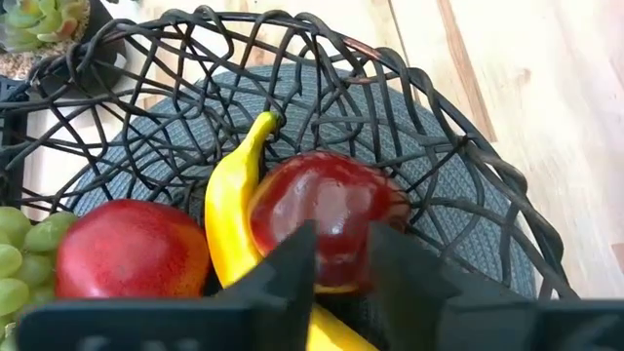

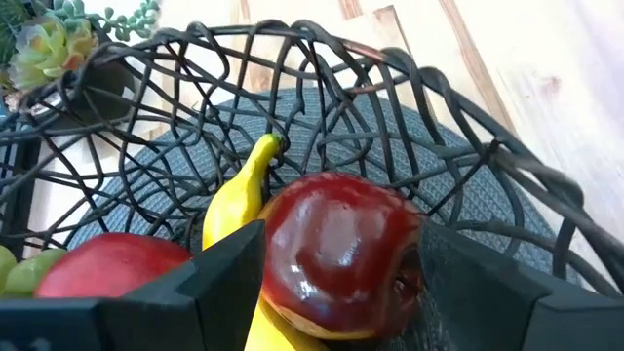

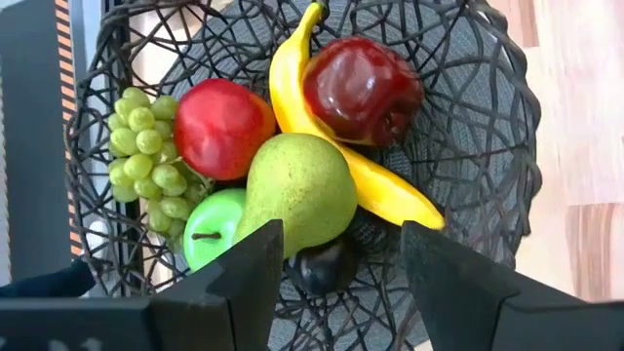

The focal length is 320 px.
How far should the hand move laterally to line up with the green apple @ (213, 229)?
0.083 m left.
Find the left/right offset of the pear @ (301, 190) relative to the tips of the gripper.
0.019 m left.
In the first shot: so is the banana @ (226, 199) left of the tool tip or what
Yep.
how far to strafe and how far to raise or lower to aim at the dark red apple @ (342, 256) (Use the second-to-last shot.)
0.000 m left and 0.013 m down.
